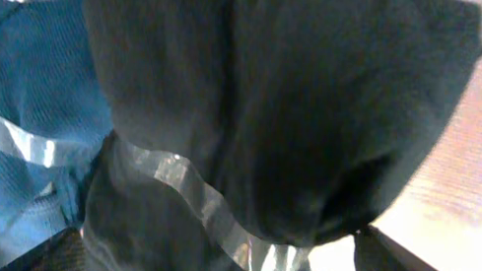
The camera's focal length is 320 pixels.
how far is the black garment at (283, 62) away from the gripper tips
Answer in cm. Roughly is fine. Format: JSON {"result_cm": 6}
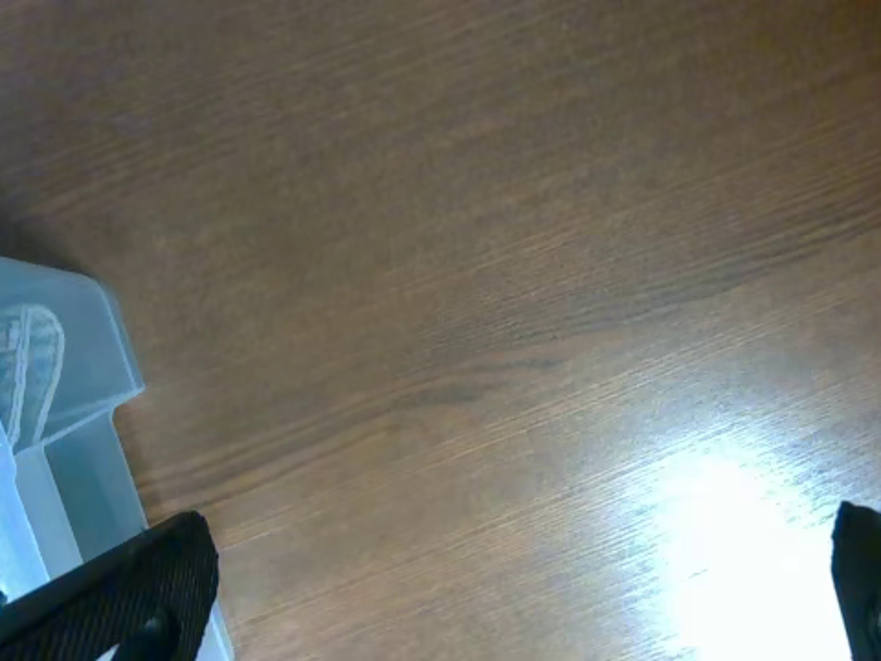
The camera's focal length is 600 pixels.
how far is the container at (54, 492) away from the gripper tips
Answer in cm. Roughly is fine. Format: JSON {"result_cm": 20}
